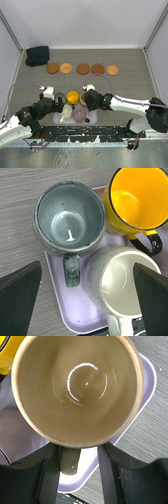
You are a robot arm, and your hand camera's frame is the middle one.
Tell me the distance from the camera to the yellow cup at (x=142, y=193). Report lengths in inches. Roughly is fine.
10 inches

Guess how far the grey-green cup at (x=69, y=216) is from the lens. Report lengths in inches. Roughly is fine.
10 inches

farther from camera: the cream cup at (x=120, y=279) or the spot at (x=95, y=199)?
The cream cup at (x=120, y=279)

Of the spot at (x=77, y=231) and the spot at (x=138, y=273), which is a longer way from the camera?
The spot at (x=77, y=231)

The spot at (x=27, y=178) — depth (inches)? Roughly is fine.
10 inches

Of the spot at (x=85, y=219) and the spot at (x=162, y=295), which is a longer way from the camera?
The spot at (x=85, y=219)

